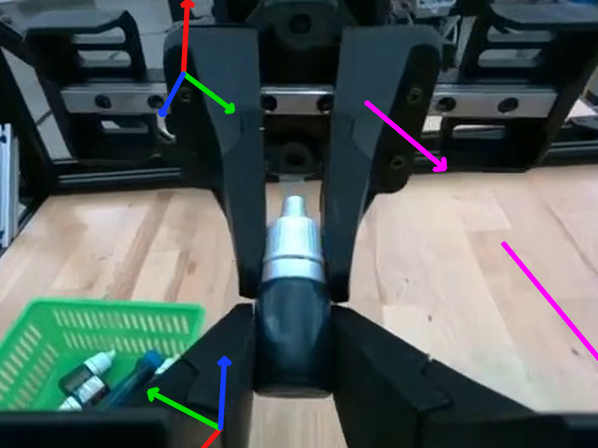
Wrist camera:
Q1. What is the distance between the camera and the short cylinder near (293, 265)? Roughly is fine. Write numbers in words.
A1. one hundred millimetres

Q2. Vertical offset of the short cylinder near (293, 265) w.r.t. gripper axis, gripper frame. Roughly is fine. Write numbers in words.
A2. up by sixteen millimetres

